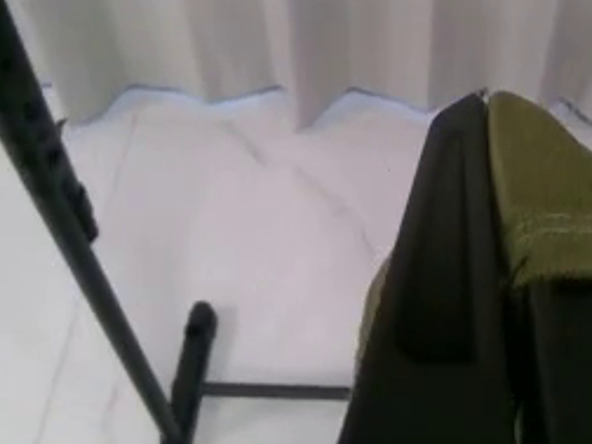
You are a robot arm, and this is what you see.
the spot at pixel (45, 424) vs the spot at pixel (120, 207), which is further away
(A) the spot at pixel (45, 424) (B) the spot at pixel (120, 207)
B
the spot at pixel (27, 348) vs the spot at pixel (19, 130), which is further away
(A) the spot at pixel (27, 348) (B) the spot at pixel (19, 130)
A
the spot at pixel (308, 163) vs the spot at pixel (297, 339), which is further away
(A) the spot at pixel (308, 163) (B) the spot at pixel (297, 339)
A
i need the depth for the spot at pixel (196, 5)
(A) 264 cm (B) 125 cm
B
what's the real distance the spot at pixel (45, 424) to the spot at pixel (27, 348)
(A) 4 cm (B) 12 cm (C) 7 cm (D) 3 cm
B
